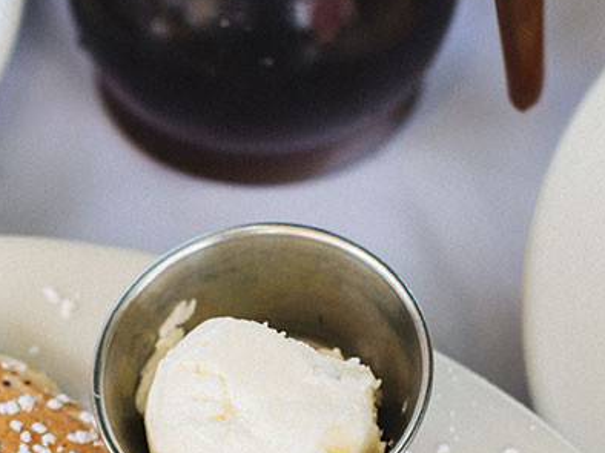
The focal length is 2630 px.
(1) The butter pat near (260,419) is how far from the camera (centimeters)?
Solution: About 47.4 centimeters.
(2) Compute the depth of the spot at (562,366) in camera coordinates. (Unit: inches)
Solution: It's about 19.8 inches away.
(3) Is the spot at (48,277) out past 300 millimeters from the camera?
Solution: yes
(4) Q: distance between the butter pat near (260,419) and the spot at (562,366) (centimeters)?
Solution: Around 6.7 centimeters, point to point.
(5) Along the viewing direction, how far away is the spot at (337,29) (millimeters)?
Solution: I'd say 518 millimeters.
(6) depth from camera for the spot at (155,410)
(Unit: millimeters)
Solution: Roughly 485 millimeters.
